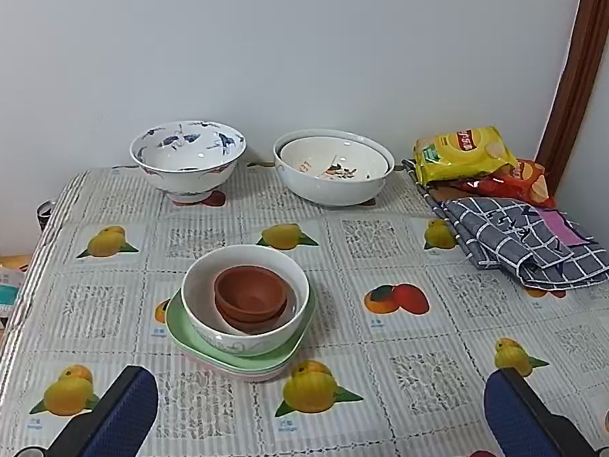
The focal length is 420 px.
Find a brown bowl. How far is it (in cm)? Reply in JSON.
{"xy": [251, 296], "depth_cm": 41.3}
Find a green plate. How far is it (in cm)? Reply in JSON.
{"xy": [247, 366], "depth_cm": 37.0}
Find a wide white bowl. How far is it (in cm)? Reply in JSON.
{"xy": [314, 149], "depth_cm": 72.2}
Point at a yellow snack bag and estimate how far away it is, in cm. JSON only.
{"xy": [468, 152], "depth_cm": 69.3}
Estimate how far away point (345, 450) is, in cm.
34.8
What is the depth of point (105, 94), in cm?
60.1
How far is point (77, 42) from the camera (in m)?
0.531
